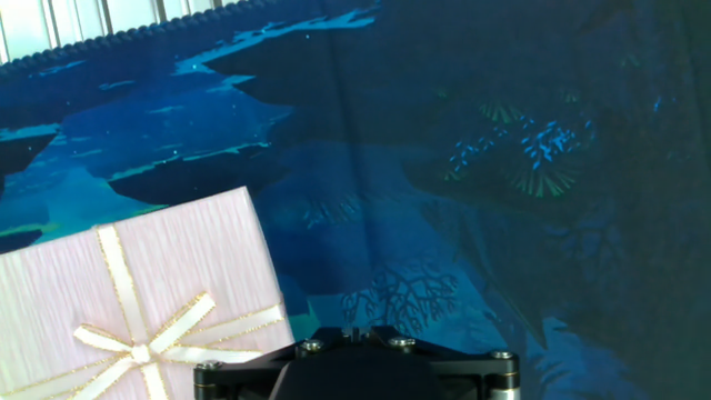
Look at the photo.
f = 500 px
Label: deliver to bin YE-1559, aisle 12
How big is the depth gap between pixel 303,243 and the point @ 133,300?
2.7 inches

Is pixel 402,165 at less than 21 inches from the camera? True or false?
true

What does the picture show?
A pale pink box with a gold-edged ribbon bow sits on a dark blue fabric printed with an underwater scene, with a black gripper at the bottom edge.

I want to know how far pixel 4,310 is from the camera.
10.2 inches

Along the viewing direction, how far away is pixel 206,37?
13.4 inches

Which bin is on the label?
The bin on the label is YE-1559.

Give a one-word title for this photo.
Gift

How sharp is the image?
Slightly soft and grainy

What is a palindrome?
A palindrome is a word or phrase that reads the same forwards and backwards.

